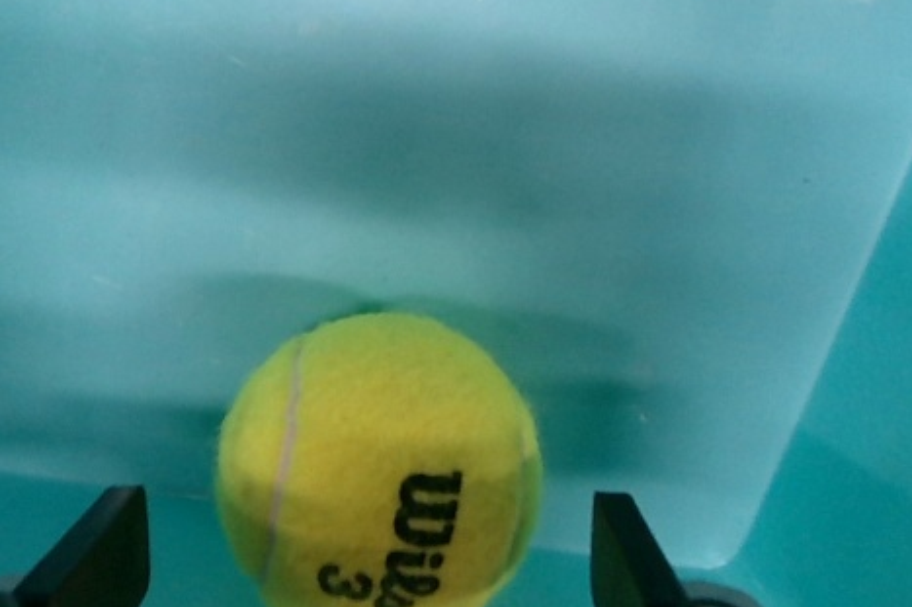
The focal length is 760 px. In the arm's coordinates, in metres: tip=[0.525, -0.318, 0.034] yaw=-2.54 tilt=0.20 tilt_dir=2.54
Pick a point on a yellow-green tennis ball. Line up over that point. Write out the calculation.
Yellow-green tennis ball: at (379, 471)
Spot straight below the gripper: (376, 510)
Gap right in the picture ≈ 0.001 m
Gap up in the picture ≈ 0.022 m
Picture right, in the arm's axes = (cos(yaw), sin(yaw)) = (cos(-2.54), sin(-2.54)) = (-0.824, -0.566)
Picture up, in the arm's axes = (-sin(yaw), cos(yaw)) = (0.566, -0.824)
Move = gap right × picture right + gap up × picture up = 0.001 × (-0.824, -0.566) + 0.022 × (0.566, -0.824) = (0.012, -0.019) m
Goal = tip + move = (0.525, -0.318) + (0.012, -0.019) = (0.537, -0.337) m
Distance to move = √(0.012² + (-0.019)²) = 0.022 m
Lined up before the move (within 0.02 m)? 0.022 ≥ 0.02, so no
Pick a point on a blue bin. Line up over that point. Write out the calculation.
Blue bin: at (627, 71)
Spot straight below the gripper: (376, 510)
Gap right in the picture ≈ 0.061 m
Gap up in the picture ≈ 0.089 m
Picture right, in the arm's axes = (cos(yaw), sin(yaw)) = (cos(-2.54), sin(-2.54)) = (-0.824, -0.566)
Picture up, in the arm's axes = (-sin(yaw), cos(yaw)) = (0.566, -0.824)
Move = gap right × picture right + gap up × picture up = 0.061 × (-0.824, -0.566) + 0.089 × (0.566, -0.824) = (0.000, -0.108) m
Goal = tip + move = (0.525, -0.318) + (0.000, -0.108) = (0.525, -0.426) m
Distance to move = √(0.000² + (-0.108)²) = 0.108 m
Lined up before the move (within 0.02 m)? 0.108 ≥ 0.02, so no
